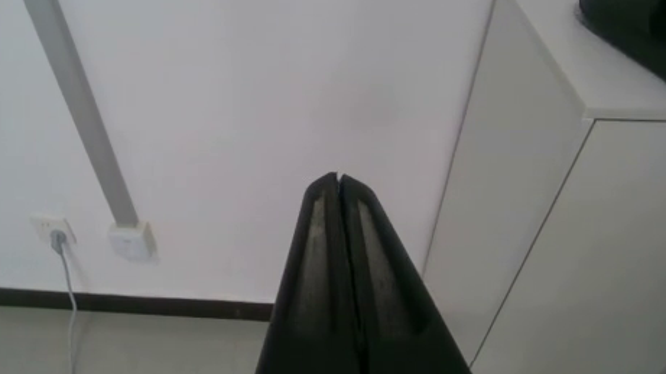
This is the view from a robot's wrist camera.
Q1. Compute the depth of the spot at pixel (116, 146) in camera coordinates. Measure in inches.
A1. 26.8 inches

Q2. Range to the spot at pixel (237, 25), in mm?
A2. 573 millimetres

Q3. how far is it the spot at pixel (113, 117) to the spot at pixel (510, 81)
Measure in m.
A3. 0.515 metres

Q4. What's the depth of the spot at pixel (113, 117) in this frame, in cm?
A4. 65.1 centimetres

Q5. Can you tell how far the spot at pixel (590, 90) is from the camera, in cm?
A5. 34.5 centimetres

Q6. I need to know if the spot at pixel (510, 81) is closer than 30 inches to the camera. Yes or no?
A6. yes

